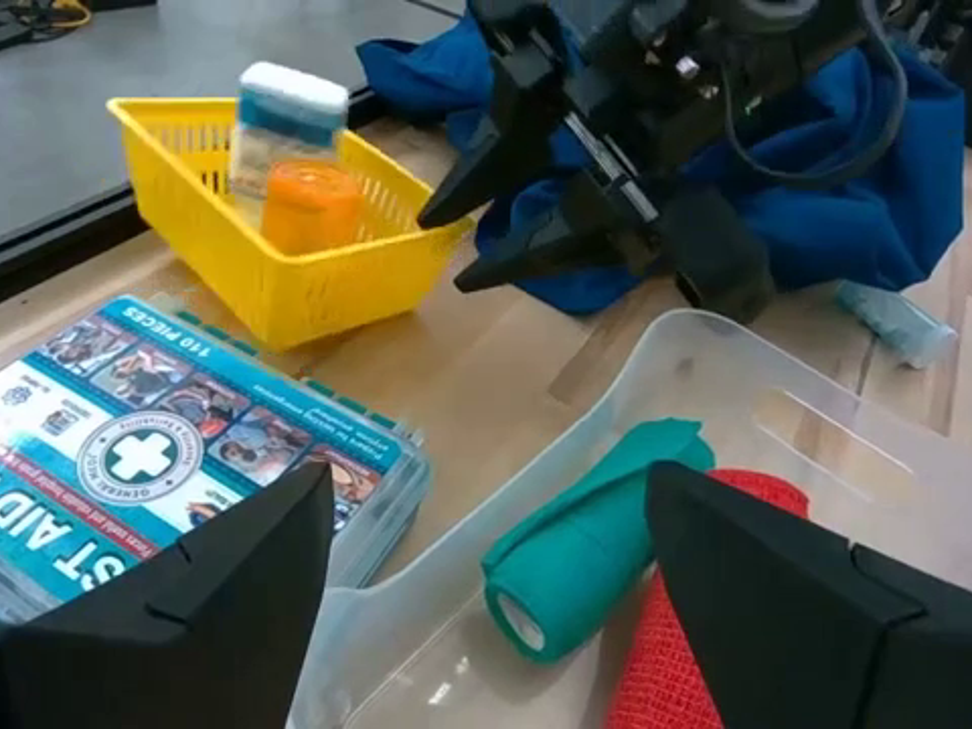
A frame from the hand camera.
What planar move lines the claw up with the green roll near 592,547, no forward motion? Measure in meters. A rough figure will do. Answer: 0.04 metres to the right / 0.07 metres down
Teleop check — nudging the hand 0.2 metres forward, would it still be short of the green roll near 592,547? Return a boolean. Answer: false
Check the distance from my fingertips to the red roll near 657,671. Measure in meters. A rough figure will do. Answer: 0.12 metres
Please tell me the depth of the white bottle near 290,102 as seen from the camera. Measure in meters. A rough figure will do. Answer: 0.29 metres
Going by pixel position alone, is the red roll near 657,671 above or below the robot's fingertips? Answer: below
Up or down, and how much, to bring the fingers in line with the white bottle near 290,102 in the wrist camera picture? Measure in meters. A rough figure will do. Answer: 0.07 metres up
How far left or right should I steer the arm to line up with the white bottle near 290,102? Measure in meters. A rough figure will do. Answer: 0.08 metres to the left
